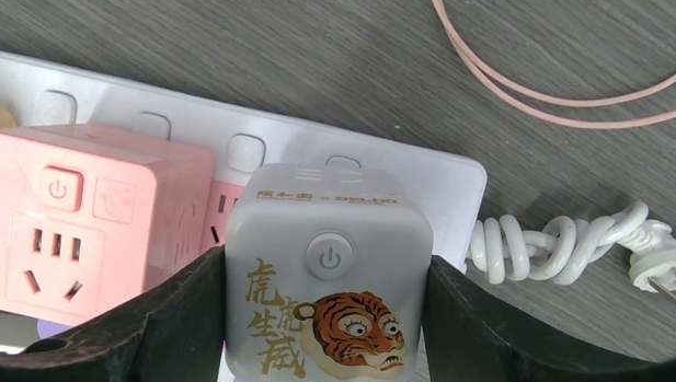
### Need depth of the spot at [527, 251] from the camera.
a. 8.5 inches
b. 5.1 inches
a

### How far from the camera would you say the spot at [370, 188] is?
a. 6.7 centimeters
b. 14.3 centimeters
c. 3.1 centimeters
b

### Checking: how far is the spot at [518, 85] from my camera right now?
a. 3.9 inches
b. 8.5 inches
b

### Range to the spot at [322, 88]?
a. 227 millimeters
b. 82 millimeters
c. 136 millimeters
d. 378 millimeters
a

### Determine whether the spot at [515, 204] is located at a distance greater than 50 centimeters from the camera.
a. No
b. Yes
a

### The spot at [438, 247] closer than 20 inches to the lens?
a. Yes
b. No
a

